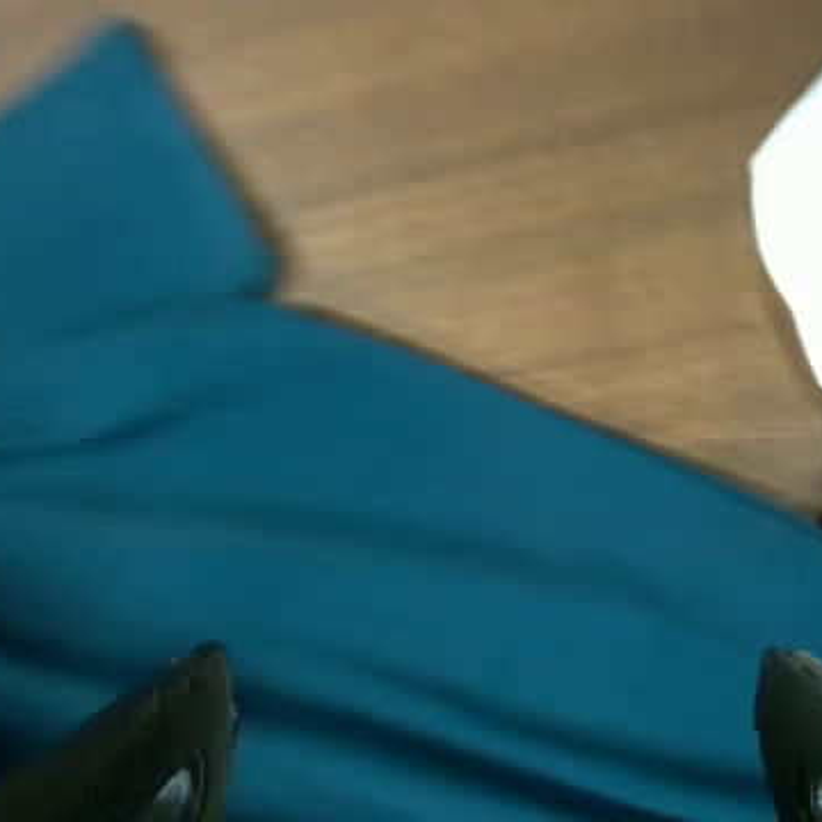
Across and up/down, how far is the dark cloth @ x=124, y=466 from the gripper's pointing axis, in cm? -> Left 18.7 cm, down 10.1 cm
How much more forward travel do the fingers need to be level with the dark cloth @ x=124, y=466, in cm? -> ~23.6 cm
